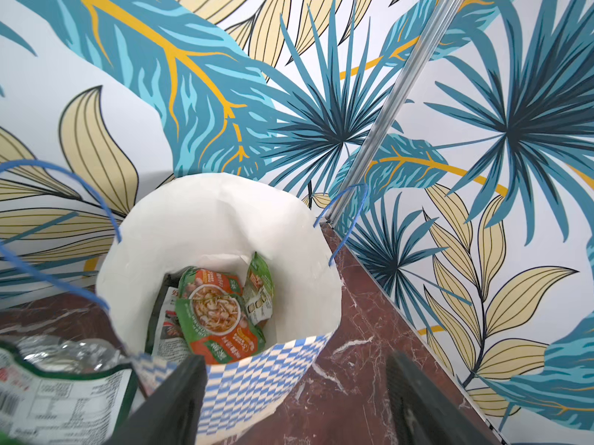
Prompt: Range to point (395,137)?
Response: About 692 mm

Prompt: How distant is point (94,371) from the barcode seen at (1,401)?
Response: About 78 mm

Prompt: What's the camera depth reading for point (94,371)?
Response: About 276 mm

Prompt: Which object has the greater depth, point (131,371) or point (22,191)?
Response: Point (22,191)

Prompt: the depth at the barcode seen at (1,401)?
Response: About 248 mm

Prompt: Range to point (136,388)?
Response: About 301 mm

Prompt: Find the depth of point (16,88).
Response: About 278 mm

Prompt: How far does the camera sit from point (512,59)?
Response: About 480 mm

